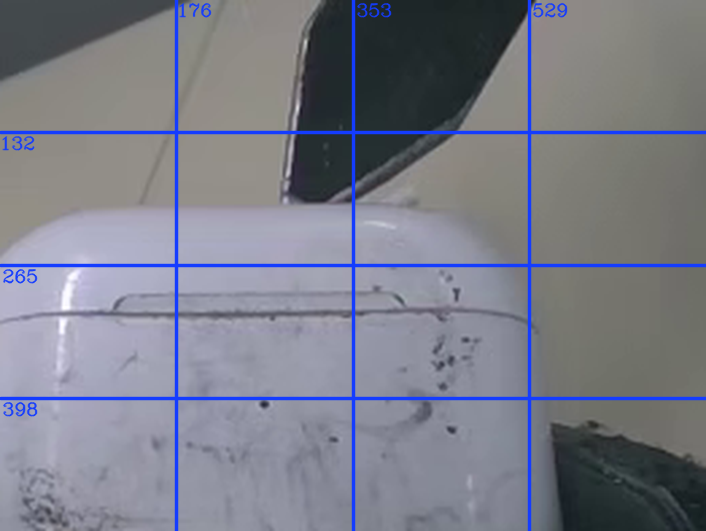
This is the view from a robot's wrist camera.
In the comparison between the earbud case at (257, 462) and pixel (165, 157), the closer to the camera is the earbud case at (257, 462).
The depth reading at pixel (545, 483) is 0.089 m.
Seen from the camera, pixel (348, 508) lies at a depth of 0.084 m.
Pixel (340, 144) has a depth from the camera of 0.153 m.
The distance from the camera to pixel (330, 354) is 0.087 m.
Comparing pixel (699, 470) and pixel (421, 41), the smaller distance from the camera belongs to pixel (699, 470).
